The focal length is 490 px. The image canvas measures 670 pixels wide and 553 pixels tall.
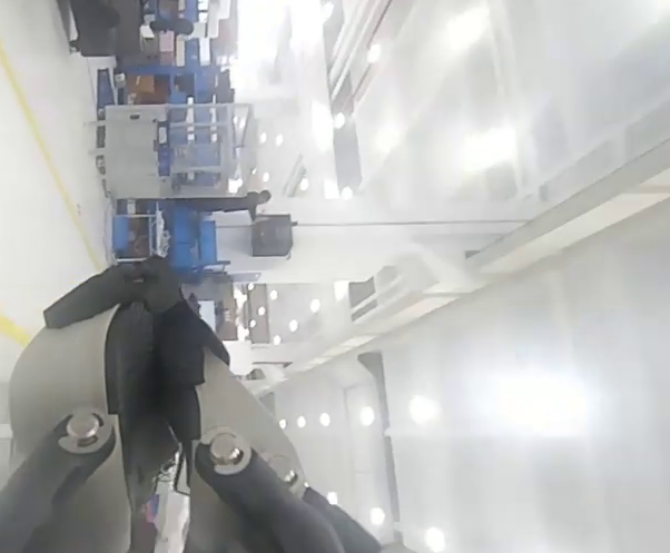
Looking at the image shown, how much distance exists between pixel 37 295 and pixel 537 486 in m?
4.325

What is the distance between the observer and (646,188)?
4669 millimetres

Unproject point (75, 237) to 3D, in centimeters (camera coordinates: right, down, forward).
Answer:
(-211.3, -34.3, 365.8)

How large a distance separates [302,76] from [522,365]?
409.9 centimetres

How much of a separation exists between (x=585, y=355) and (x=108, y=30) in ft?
15.235

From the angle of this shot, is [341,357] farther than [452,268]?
Yes

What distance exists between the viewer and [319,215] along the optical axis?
6027 millimetres

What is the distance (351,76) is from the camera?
694.9 cm

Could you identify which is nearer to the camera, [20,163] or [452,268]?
[20,163]

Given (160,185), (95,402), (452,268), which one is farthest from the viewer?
(452,268)

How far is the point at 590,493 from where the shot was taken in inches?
176.62

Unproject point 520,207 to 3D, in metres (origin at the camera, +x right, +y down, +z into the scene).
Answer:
(1.555, -0.607, 5.630)

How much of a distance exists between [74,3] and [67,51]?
0.358 m

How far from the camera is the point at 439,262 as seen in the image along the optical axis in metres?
6.031

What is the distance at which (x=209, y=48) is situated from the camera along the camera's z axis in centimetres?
548.7

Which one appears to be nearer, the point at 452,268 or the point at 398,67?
the point at 452,268

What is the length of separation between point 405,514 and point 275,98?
5089mm

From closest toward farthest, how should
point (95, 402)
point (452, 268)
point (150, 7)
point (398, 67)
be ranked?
point (95, 402), point (150, 7), point (452, 268), point (398, 67)

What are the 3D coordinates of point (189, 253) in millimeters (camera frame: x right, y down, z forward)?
(-1727, -284, 5645)

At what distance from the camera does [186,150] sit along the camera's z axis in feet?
17.446

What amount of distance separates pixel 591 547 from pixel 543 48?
159.75 inches

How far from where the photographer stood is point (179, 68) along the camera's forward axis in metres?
5.233

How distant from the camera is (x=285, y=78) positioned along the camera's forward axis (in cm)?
642.8
